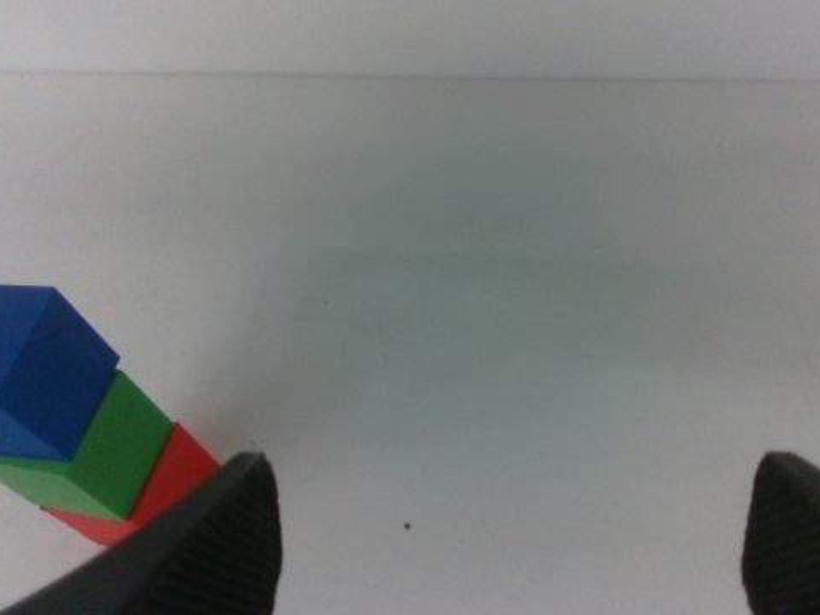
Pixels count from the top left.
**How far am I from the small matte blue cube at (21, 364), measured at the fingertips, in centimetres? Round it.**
23cm.

